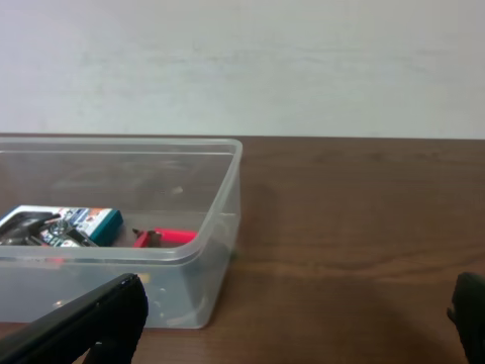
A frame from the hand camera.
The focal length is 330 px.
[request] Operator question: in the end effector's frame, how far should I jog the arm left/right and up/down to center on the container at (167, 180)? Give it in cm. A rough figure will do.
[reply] 16 centimeters to the left, then 10 centimeters down.
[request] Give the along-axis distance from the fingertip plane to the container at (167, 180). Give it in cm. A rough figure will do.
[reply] Roughly 30 centimeters.
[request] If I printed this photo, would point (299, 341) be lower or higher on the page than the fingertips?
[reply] Lower.
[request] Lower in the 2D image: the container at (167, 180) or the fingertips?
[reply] The fingertips.
